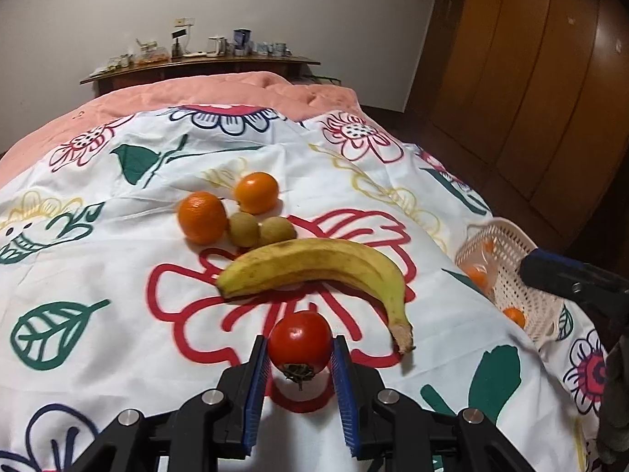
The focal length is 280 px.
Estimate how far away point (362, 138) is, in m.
0.503
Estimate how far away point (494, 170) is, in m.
1.529
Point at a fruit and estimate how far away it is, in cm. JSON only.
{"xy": [200, 212], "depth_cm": 18.8}
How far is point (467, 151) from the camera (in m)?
1.711
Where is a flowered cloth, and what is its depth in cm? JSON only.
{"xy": [81, 309], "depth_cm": 12.3}
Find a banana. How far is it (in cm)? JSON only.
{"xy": [360, 266], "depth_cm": 17.5}
